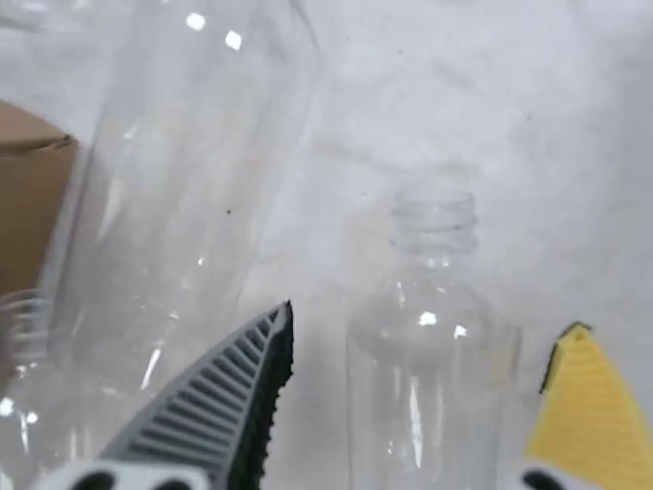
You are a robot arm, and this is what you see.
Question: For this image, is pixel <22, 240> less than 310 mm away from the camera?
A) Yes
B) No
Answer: A

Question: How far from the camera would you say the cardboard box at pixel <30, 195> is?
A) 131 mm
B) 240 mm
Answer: A

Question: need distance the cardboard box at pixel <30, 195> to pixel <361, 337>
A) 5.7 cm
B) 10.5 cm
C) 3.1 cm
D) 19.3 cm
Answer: B

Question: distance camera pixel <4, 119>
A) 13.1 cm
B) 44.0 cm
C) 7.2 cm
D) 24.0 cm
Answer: A

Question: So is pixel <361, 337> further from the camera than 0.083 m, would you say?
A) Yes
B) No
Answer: A

